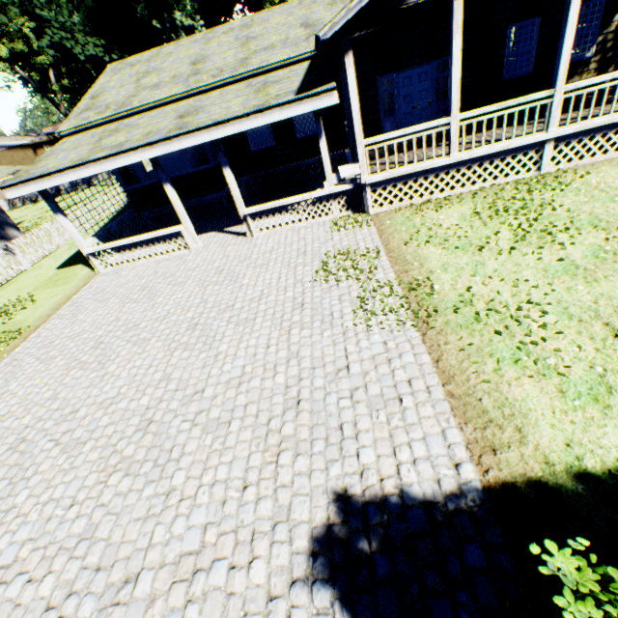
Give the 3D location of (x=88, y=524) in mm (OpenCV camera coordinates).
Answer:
(-2798, 2736, 3918)

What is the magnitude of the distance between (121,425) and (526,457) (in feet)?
18.9

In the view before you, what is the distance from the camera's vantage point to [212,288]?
8.30 metres

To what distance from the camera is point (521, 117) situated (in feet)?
34.9

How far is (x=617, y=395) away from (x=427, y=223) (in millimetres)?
5718

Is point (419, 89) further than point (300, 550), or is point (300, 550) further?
point (419, 89)

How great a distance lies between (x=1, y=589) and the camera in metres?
3.56

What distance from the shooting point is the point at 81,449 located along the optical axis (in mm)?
4934

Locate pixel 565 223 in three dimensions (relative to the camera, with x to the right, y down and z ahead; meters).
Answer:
(5.48, -1.83, 6.61)

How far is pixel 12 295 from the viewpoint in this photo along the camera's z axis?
12.0 meters

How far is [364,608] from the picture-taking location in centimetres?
270

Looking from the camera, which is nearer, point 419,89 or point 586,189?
point 586,189

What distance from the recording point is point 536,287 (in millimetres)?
5297

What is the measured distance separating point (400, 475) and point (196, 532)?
2412 millimetres

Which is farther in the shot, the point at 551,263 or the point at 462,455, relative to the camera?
the point at 551,263

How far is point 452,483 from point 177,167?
824 inches

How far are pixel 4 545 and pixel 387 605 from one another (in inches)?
189

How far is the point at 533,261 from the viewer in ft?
19.4

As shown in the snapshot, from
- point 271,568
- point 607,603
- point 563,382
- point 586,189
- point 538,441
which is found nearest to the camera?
point 607,603

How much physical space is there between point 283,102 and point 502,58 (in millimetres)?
9290

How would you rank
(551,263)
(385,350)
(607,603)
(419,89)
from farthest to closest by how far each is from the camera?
(419,89), (551,263), (385,350), (607,603)

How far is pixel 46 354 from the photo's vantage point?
25.0 feet

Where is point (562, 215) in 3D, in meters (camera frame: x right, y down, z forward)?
(5.69, -2.09, 6.94)
